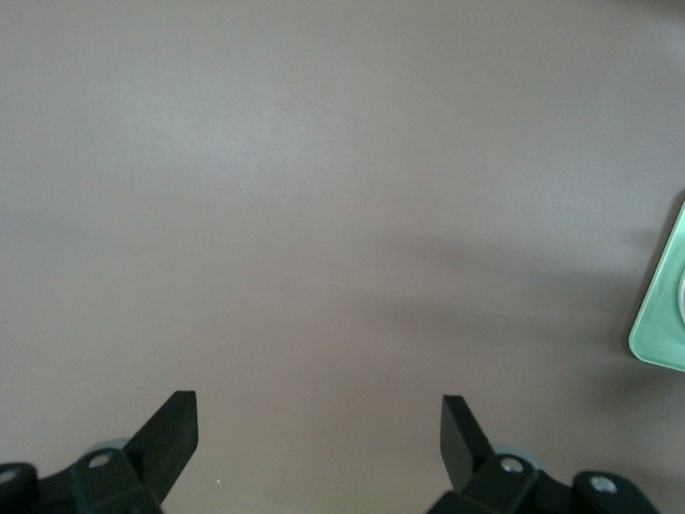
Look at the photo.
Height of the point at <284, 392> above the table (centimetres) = 0.0
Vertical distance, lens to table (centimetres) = 59.8
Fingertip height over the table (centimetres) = 44.7
